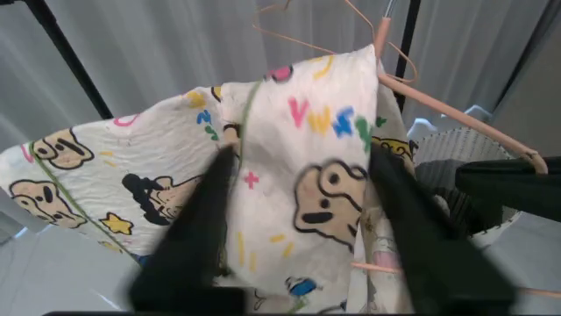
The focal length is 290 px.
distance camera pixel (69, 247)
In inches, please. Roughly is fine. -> 55 inches
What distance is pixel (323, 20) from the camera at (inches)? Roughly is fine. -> 46 inches
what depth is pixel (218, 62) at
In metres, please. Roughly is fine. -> 1.19 metres
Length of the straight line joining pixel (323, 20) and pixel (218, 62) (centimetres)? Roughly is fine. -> 46 centimetres
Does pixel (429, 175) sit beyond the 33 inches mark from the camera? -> yes
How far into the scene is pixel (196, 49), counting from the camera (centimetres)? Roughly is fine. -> 113 centimetres
